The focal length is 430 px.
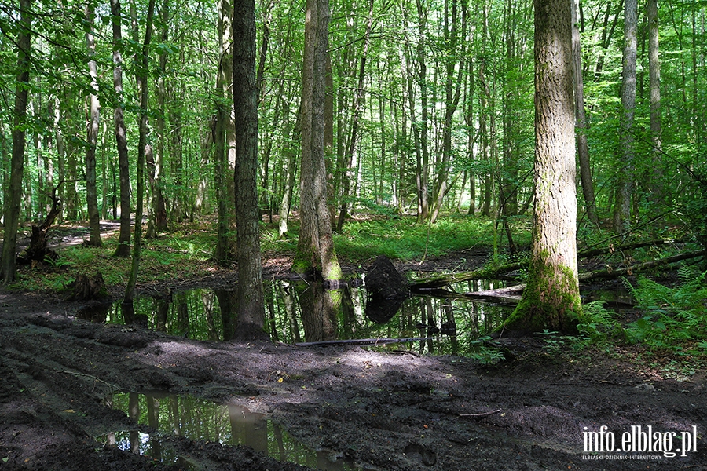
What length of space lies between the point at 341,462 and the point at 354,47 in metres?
22.0

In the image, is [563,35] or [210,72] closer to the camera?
[563,35]

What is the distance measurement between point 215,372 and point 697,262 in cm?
899

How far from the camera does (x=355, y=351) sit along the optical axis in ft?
21.6

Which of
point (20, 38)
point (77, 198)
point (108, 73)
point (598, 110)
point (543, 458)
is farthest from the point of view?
point (77, 198)

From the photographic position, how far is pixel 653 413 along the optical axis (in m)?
3.73

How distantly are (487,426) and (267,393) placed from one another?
2.30 metres

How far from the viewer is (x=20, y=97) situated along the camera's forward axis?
9.35 m

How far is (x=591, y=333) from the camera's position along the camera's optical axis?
609 centimetres

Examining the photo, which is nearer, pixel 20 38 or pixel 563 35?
pixel 563 35

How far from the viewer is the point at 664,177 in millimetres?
9406

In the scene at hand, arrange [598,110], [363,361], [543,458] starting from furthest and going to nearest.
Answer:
1. [598,110]
2. [363,361]
3. [543,458]

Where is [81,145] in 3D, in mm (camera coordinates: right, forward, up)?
(-4357, 6922, 1440)

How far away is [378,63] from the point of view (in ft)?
96.7

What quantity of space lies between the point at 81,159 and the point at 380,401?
38.5 m

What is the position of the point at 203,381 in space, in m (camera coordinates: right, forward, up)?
(-1.77, 5.09, -1.72)

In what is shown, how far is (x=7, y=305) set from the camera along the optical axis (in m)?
9.12

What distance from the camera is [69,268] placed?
12852mm

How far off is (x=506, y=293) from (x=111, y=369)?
805cm

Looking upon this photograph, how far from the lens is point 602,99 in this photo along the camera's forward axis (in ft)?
54.4

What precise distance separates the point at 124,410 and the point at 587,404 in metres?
4.43

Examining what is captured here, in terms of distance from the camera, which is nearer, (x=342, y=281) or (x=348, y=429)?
(x=348, y=429)

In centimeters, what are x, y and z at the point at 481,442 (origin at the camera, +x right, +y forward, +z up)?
(104, 351, -168)
